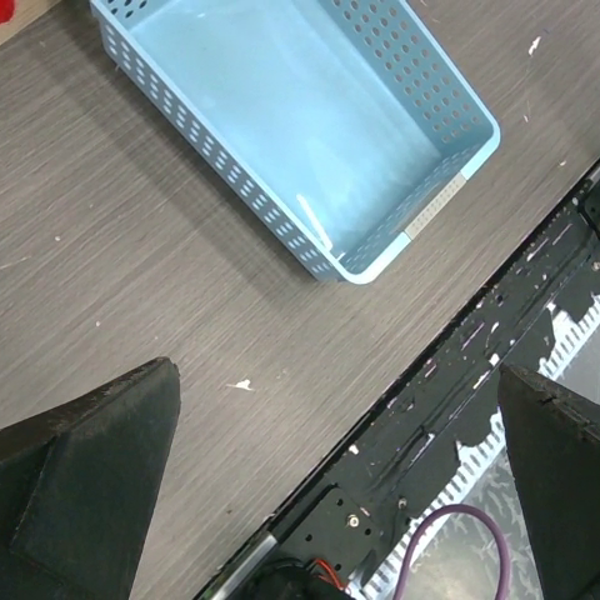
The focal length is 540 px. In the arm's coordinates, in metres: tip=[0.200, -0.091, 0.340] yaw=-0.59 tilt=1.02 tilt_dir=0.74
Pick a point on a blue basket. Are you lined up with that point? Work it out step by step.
Blue basket: at (311, 90)
Spot straight below the gripper: (203, 363)
Error right in the picture: about 0.092 m
Error up in the picture: about 0.254 m
Picture right, in the arm's axes = (cos(yaw), sin(yaw)) = (cos(-0.59), sin(-0.59)) = (0.831, -0.556)
Picture up, in the arm's axes = (-sin(yaw), cos(yaw)) = (0.556, 0.831)
Move = error right * picture right + error up * picture up = 0.092 * (0.831, -0.556) + 0.254 * (0.556, 0.831) = (0.218, 0.160) m
Goal = tip + move = (0.200, -0.091) + (0.218, 0.160) = (0.418, 0.069) m
Distance to move = sqrt(0.218^2 + 0.160^2) = 0.270 m
Lined up (within 0.02 m)? 0.270 >= 0.02, so no
